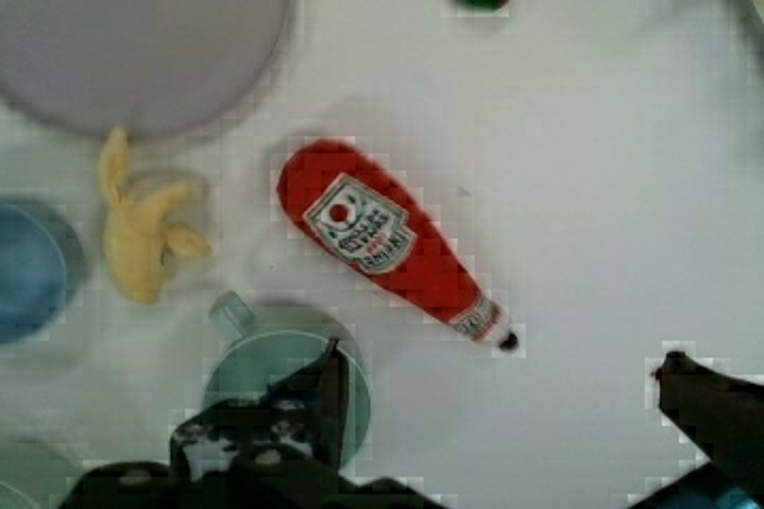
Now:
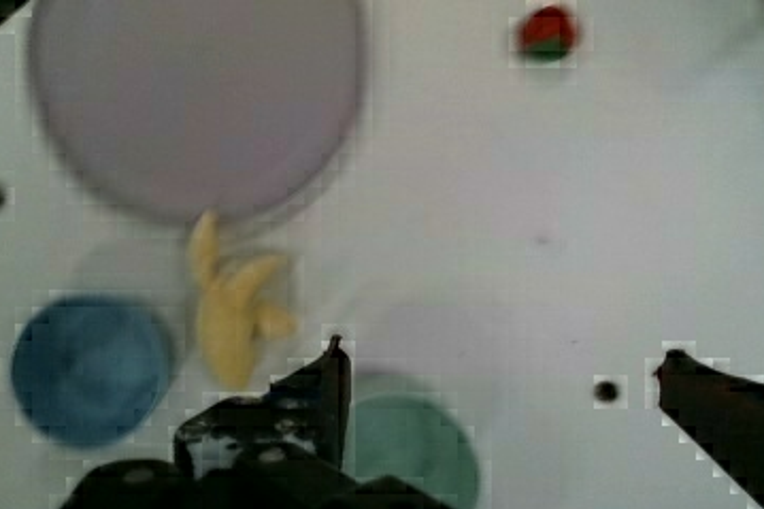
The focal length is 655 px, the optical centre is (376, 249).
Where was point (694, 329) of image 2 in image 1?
out of view
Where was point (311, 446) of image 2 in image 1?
on the gripper
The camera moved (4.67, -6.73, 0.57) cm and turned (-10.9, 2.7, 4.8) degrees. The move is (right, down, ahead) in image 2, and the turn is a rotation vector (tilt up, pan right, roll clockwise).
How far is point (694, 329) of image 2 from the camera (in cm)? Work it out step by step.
Same point in image 1: out of view, so can't triangulate
Depth by eye ~ 49.6 cm
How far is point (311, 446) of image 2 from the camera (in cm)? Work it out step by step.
Same point in image 1: it moves with the camera, so can't triangulate
Depth by eye ~ 10.8 cm
